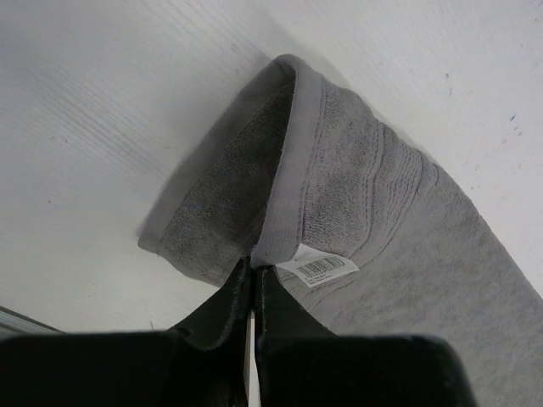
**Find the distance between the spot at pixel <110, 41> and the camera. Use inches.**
7.1

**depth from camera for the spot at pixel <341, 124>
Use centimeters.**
19.5

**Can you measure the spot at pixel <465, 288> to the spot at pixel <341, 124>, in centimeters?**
22.6

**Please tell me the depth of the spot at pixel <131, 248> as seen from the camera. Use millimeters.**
226

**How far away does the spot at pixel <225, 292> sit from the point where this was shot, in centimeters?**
10.0

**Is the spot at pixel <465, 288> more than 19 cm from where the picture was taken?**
yep

